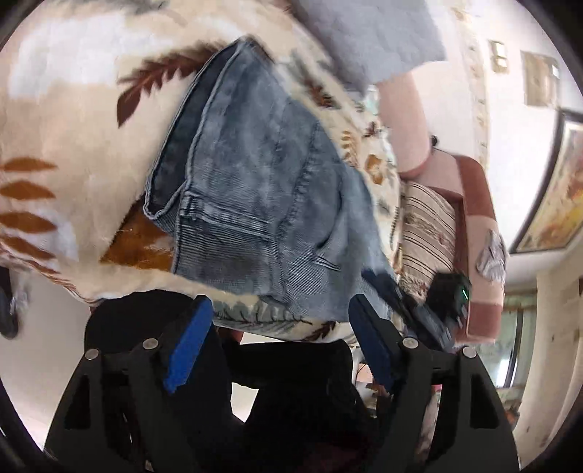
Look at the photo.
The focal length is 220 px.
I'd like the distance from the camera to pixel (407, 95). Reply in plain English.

The depth of pixel (407, 95) is 580 millimeters.

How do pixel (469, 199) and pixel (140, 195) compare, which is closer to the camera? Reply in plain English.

In the comparison between pixel (469, 199) and pixel (140, 195), the closer to the camera is pixel (140, 195).

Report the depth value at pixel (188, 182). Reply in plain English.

The z-distance from the camera to pixel (188, 182) is 113 millimeters.

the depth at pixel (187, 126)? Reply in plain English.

The camera depth at pixel (187, 126) is 133 millimeters.

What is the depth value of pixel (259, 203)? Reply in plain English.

From the viewpoint of this photo, pixel (259, 203) is 163 millimeters away.

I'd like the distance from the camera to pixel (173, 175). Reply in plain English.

Pixel (173, 175) sits 127 millimeters from the camera.

